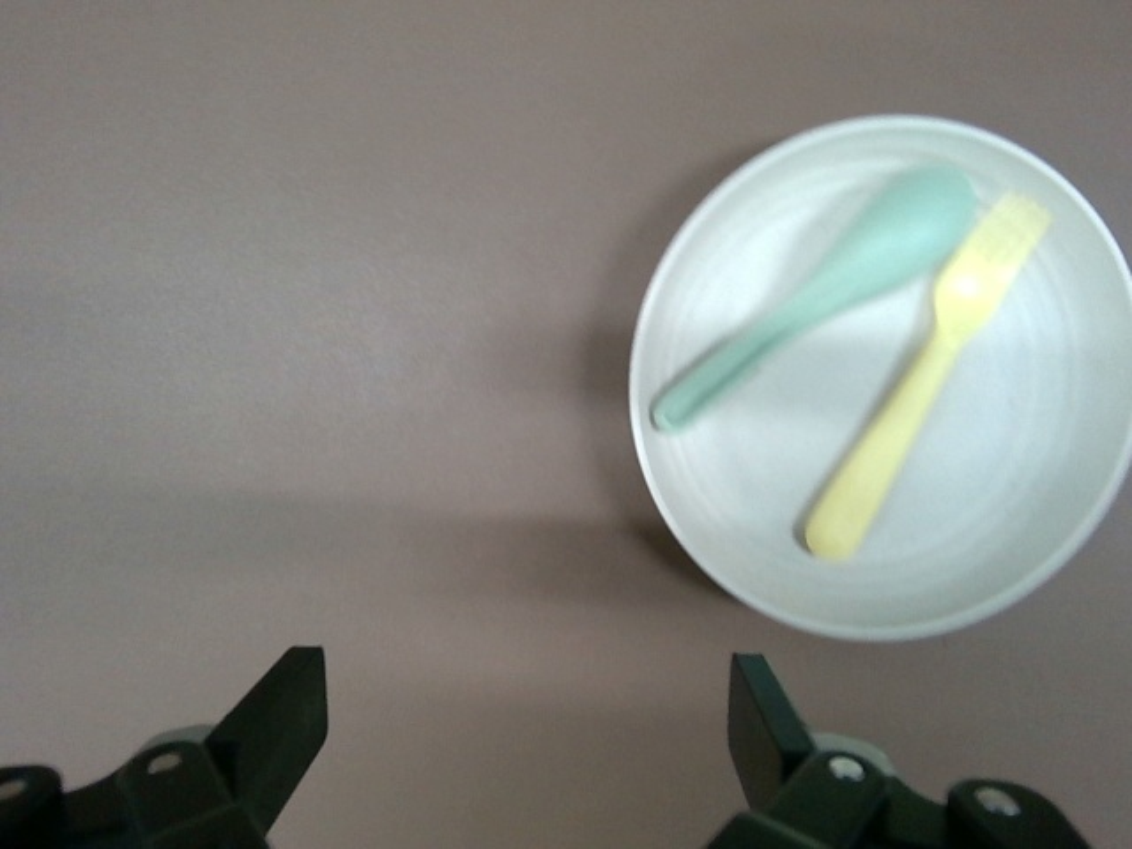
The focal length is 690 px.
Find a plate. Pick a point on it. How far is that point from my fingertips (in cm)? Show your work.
Where the fingertips would meet: pixel (528, 691), depth: about 16.4 cm
Plate: pixel (1044, 515), depth: about 28.0 cm
Ahead = object depth - fingertip depth = 28.0 - 16.4 = 11.6 cm
Right of the fingertips: about 20.5 cm
Down from the fingertips: about -2.8 cm
Distance = sqrt(ahead^2 + right^2 + down^2) = sqrt(11.6^2 + 20.5^2 + (-2.8)^2) = 23.7 cm
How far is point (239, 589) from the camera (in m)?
0.290
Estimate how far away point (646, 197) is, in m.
0.279
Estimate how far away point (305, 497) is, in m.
0.287
